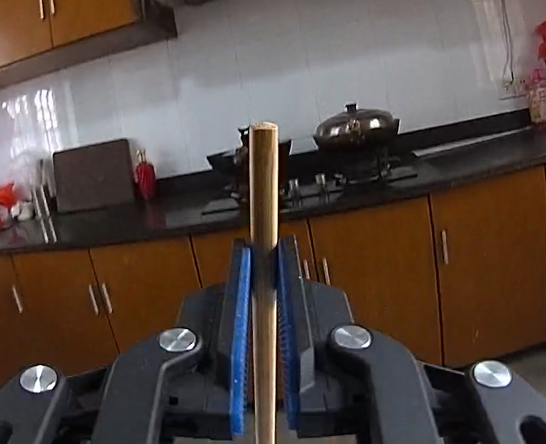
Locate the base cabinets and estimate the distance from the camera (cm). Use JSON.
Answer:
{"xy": [484, 268], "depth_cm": 138.0}

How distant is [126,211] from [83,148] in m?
0.44

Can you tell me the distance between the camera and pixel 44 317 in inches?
63.40

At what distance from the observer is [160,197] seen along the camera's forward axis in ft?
6.49

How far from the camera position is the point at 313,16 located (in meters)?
1.79

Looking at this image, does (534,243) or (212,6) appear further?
(212,6)

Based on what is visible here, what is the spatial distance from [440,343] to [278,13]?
1477 millimetres

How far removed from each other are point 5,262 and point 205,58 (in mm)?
1225

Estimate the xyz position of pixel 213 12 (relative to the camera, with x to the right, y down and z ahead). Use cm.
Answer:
(-26.7, -91.4, 183.0)

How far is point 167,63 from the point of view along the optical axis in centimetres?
190.4

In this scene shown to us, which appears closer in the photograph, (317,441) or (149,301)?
(317,441)

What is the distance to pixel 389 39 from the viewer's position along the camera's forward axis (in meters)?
1.77

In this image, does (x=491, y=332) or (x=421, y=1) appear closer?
(x=491, y=332)

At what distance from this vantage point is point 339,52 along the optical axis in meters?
1.81

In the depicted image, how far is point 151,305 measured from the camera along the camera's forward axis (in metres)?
1.53

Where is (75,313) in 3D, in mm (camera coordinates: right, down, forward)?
(-737, 371, 1583)

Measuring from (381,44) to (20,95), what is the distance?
5.971 ft

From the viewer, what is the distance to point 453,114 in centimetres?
181.5
